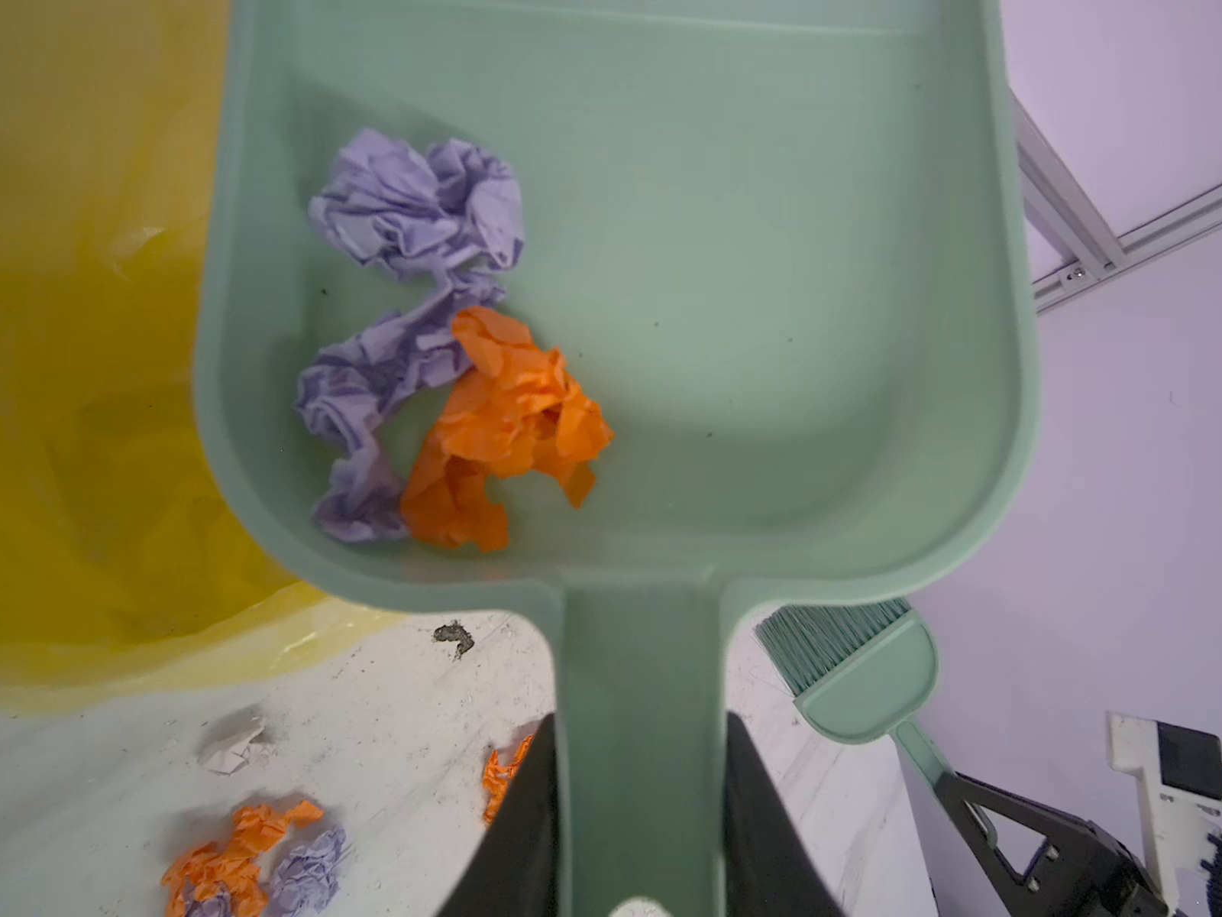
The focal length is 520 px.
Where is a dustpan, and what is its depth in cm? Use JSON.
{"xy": [771, 272], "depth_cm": 11.8}
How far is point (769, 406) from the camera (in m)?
0.118
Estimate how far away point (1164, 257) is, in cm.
57.3
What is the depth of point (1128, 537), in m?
0.585
